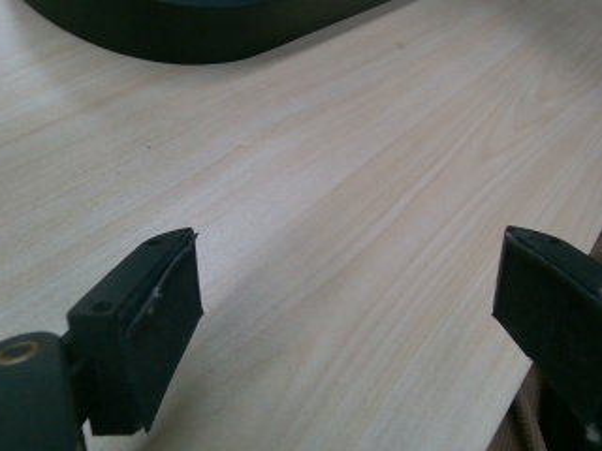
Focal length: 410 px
For the spot at (271, 138) versus the spot at (57, 160), the deeper object is the spot at (271, 138).
For the spot at (119, 369) versus the spot at (316, 280), the deeper object is the spot at (316, 280).
From the look of it, the spot at (230, 166) is 164 millimetres from the camera.
The depth of the spot at (2, 74) is 153 millimetres.
In this image, the depth of the spot at (61, 130) is roughly 150 millimetres.
